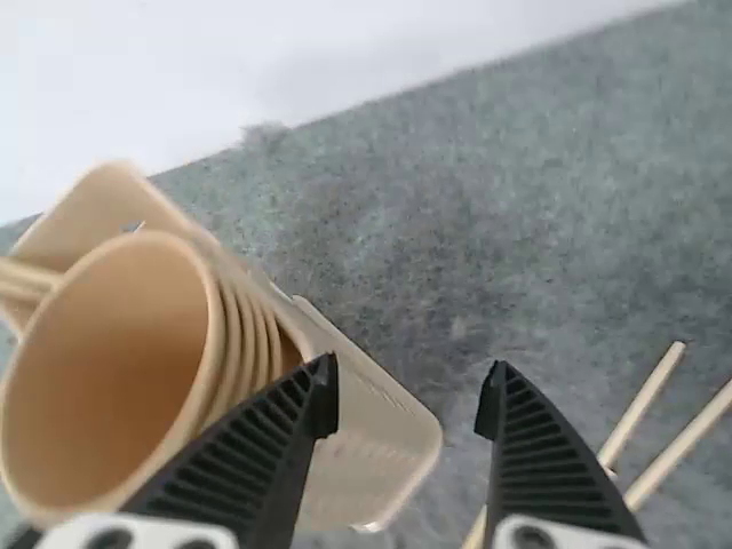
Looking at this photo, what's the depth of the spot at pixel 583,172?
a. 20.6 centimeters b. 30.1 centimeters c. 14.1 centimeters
b.
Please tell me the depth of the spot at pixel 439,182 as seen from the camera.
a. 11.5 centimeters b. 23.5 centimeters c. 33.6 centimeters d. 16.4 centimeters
c.
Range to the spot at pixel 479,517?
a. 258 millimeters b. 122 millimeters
a.
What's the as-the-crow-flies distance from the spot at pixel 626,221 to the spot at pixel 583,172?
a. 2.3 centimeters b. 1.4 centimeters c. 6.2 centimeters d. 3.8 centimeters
d.
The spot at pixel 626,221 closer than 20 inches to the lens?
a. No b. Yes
b.
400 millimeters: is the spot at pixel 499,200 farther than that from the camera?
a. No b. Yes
a.
